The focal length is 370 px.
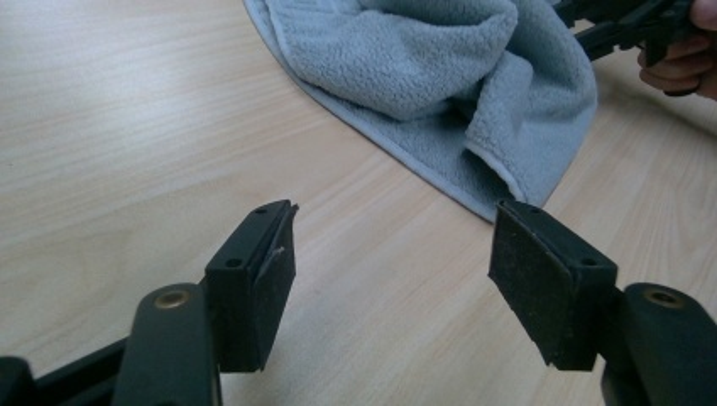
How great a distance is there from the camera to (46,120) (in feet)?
0.538

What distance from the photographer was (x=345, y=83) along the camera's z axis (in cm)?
21.1

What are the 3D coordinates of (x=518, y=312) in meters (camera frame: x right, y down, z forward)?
(0.039, 0.027, 0.090)

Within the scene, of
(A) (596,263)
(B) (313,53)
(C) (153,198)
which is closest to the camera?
(A) (596,263)

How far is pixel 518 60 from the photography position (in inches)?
8.78

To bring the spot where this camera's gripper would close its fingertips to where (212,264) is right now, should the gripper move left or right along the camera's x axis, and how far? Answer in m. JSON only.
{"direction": "left", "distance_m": 0.038}

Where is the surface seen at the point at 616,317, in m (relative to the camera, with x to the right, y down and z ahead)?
(0.048, 0.021, 0.067)

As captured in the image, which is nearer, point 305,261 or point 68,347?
point 68,347

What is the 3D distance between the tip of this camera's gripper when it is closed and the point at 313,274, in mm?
52

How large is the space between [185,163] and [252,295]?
4.75 inches

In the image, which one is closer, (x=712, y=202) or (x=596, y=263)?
(x=596, y=263)

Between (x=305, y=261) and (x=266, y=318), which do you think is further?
(x=305, y=261)

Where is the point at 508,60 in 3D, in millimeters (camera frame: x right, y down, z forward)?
(89, -85, 217)

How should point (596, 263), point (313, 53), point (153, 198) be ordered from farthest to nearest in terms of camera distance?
1. point (313, 53)
2. point (153, 198)
3. point (596, 263)

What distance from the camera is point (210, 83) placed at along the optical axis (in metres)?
0.208

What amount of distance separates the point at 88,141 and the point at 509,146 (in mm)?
198

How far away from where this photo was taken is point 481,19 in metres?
0.202

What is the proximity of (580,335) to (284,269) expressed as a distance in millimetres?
68

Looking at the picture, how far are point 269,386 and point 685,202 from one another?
0.981ft

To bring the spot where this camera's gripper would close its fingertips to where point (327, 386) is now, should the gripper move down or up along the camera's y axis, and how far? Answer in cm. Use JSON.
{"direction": "down", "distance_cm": 5.6}

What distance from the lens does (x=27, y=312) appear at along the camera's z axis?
0.117m

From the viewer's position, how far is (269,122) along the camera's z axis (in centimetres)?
20.0

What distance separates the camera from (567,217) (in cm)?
21.5

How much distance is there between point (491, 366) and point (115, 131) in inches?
7.68

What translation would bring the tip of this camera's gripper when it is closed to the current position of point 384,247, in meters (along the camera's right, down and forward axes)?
(0.002, 0.013, 0.055)

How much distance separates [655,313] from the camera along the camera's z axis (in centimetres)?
6.1

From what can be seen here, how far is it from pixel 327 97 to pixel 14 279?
0.166 meters
